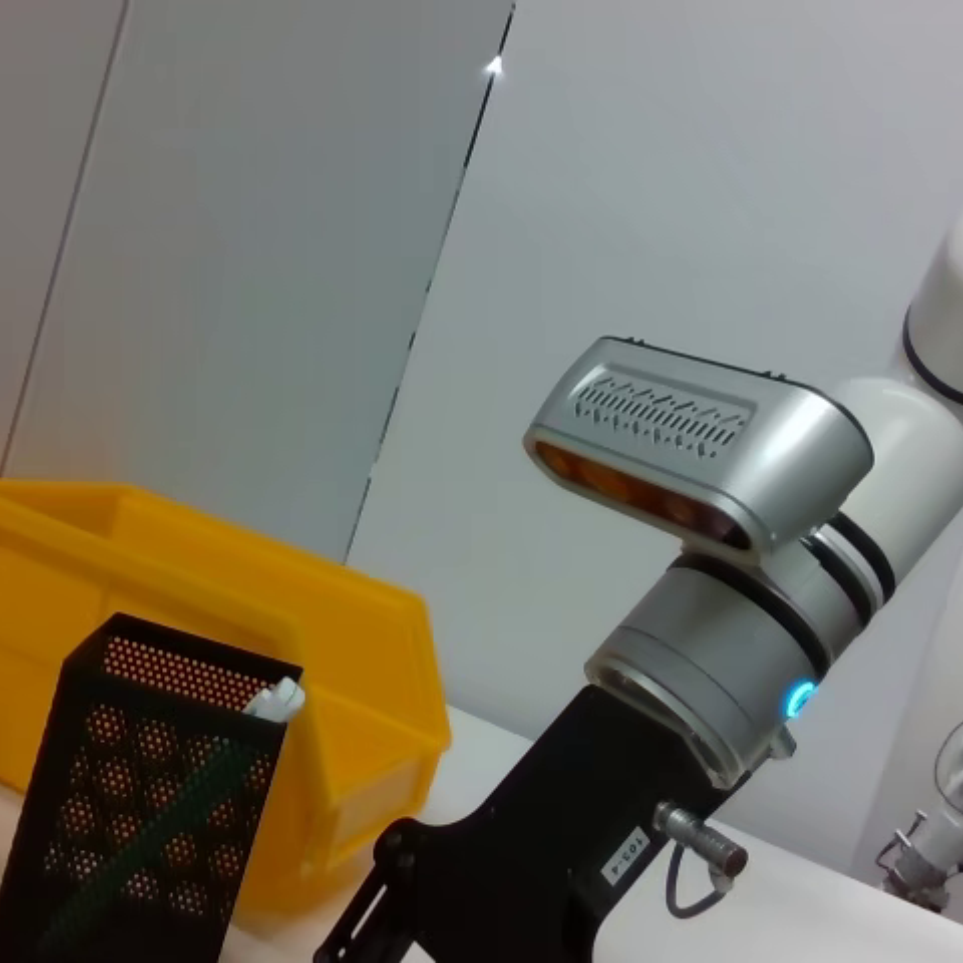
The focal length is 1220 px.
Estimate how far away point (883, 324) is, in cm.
80.8
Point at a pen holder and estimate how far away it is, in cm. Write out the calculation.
Location: (153, 763)
Opposite edges: (30, 781), (252, 844)
Size in pixels = √((252 - 30)² + (844 - 781)²) = 231 px
Physical size ≈ 7.0 cm
Depth = focal length · physical size / size in pixels = 1220 · 7.0 / 231 = 37.0 cm
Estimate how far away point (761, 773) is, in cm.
83.9
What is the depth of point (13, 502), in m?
0.56
